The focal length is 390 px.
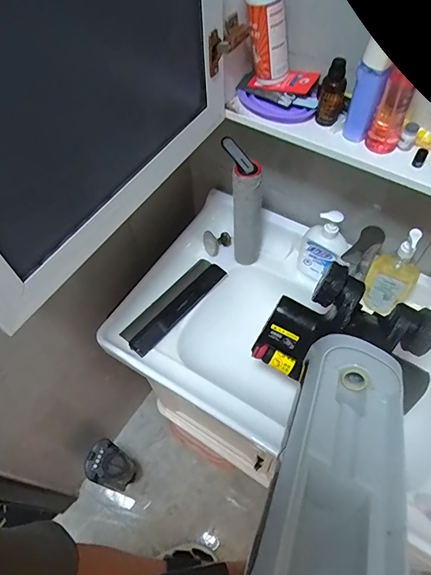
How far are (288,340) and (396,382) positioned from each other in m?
0.194

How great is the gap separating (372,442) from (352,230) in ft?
1.665

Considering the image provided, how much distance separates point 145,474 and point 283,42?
1.370 metres

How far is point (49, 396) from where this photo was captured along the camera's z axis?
93.2cm

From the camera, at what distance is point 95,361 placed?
38.65 inches

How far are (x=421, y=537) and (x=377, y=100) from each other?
2.209 ft

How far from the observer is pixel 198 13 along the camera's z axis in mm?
509

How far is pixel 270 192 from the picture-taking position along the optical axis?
2.911ft

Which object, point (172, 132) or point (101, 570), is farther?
point (172, 132)

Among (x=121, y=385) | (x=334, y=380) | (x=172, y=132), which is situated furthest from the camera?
(x=121, y=385)

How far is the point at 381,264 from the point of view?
789mm

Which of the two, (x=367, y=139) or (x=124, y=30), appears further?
(x=367, y=139)

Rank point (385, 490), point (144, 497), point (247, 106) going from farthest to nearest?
point (144, 497) > point (247, 106) > point (385, 490)

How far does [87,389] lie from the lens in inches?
40.05

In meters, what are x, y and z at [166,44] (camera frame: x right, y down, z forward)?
(-0.058, -0.291, 0.473)

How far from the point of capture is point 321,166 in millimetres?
835

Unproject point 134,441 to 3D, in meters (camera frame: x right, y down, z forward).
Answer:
(-0.301, 0.569, 1.463)

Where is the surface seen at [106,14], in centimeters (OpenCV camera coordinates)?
(-9.3, -23.3, 33.8)

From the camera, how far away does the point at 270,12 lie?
0.571 m

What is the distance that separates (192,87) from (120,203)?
202 millimetres

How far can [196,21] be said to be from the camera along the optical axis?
511 mm

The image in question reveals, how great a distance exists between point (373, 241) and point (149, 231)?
51.7 centimetres

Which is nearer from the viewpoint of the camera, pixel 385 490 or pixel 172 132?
pixel 385 490
